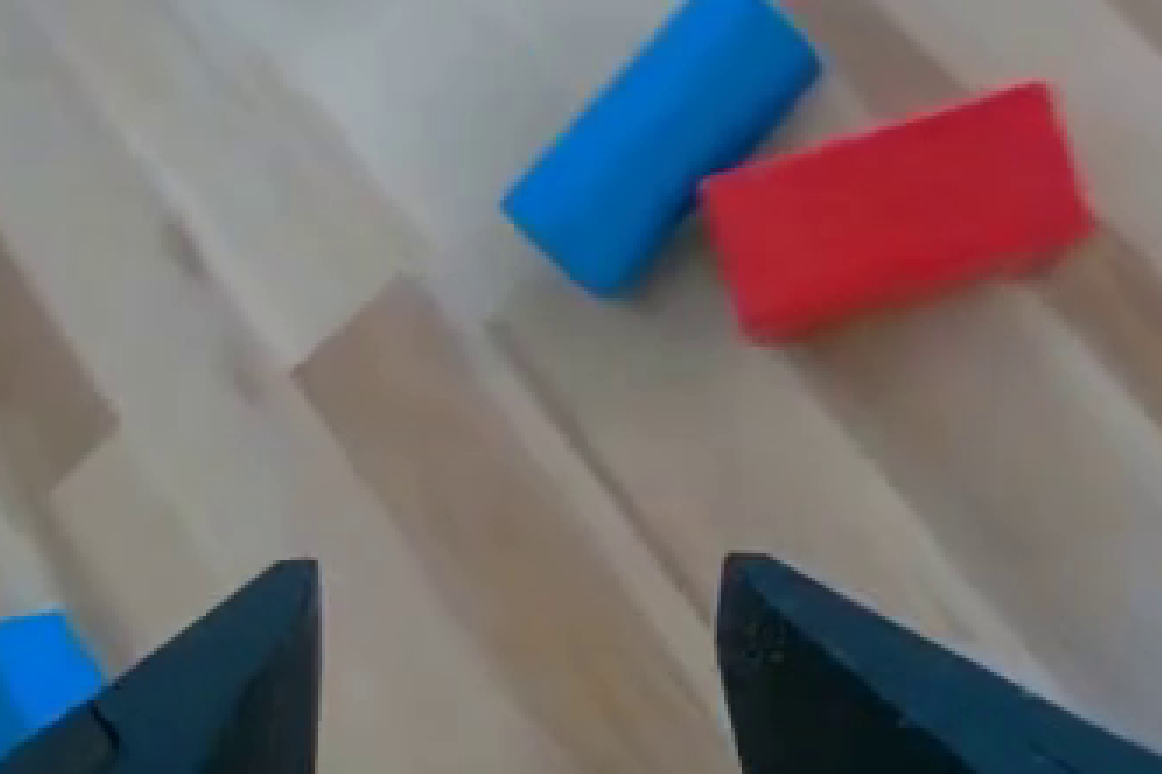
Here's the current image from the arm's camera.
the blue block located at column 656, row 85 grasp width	3 cm
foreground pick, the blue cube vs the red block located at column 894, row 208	the red block
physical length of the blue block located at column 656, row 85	6 cm
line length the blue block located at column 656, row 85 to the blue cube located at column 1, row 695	20 cm
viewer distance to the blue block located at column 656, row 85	22 cm
